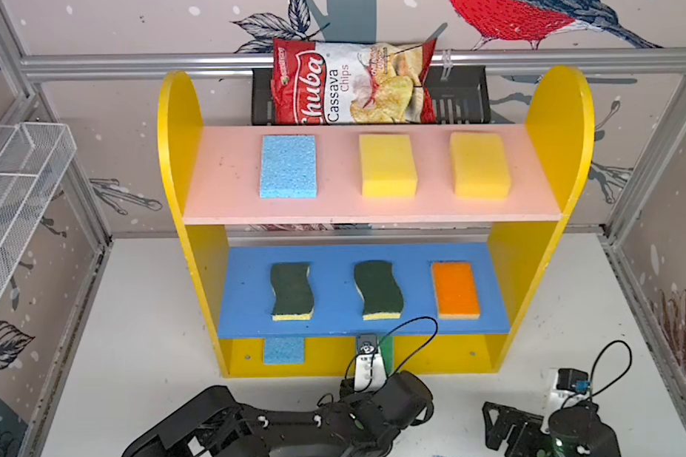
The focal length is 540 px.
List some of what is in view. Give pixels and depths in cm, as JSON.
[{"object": "orange sponge", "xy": [456, 285], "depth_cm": 93.3}, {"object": "black wire basket", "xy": [454, 89], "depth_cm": 94.4}, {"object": "red cassava chips bag", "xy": [314, 83], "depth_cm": 89.0}, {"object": "yellow shelf with coloured boards", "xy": [296, 242], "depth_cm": 125.4}]
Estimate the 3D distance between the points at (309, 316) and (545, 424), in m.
0.408
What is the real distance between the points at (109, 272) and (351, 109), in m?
0.657
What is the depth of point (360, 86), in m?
0.888
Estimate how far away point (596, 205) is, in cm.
121.0
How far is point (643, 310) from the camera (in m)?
1.156
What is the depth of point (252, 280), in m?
0.959
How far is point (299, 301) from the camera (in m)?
0.910
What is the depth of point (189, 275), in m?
0.774
